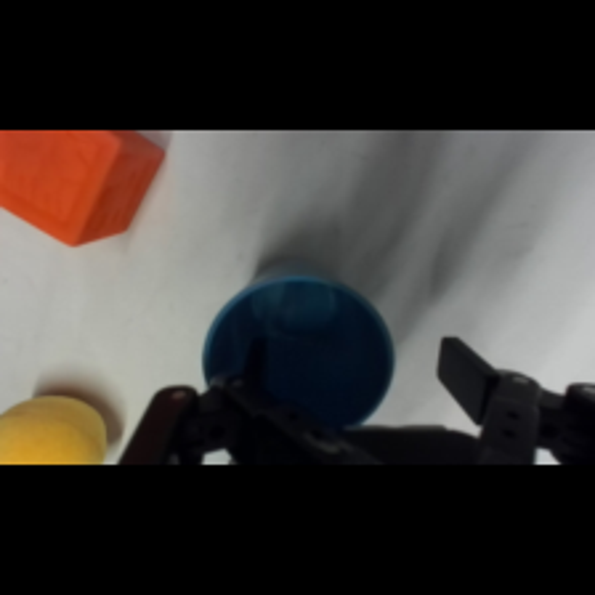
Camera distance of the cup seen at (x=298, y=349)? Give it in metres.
About 0.195 metres

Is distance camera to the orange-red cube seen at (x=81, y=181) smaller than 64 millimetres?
No

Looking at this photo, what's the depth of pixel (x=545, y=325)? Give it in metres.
About 0.215 metres

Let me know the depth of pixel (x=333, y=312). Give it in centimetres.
About 20.3 centimetres

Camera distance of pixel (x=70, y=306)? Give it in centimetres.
About 20.8 centimetres

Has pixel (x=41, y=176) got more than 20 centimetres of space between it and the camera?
No

